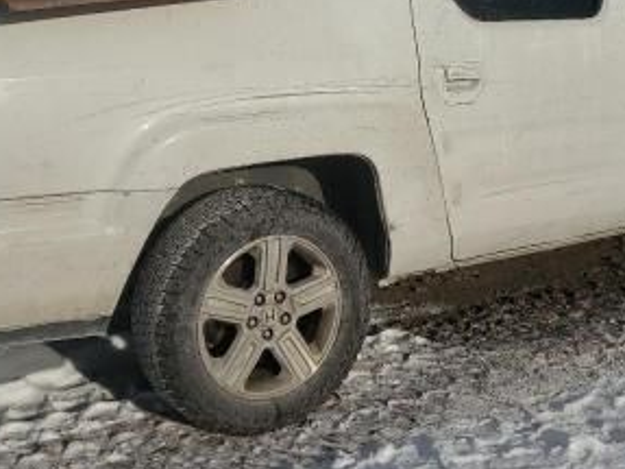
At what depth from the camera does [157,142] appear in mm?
3368

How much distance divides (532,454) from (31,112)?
6.11 feet

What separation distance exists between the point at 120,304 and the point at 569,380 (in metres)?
1.67

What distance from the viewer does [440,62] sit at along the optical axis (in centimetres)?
379

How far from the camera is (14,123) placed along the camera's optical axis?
318 centimetres

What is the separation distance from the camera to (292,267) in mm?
3805

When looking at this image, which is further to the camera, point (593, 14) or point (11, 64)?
point (593, 14)

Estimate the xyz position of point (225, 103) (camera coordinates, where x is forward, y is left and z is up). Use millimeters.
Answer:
(3430, 268, 403)

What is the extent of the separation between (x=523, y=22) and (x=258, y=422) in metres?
1.68

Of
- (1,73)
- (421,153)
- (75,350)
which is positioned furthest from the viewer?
(75,350)

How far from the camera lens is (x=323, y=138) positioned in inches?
143

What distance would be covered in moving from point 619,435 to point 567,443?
0.19 meters

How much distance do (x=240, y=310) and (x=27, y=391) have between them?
100cm

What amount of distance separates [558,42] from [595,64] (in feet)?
0.65

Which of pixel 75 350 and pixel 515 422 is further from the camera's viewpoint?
pixel 75 350

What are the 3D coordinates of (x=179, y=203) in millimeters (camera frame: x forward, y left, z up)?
(3569, 420, 99)

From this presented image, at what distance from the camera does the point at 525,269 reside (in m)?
5.47

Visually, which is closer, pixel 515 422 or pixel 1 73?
pixel 1 73

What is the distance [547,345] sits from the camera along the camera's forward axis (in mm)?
4515

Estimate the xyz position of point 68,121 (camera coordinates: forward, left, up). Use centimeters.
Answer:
(324, 70, 33)

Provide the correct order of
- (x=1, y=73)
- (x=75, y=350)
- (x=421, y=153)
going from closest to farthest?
(x=1, y=73)
(x=421, y=153)
(x=75, y=350)

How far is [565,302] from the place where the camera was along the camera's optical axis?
197 inches

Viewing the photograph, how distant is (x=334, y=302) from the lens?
3797 mm
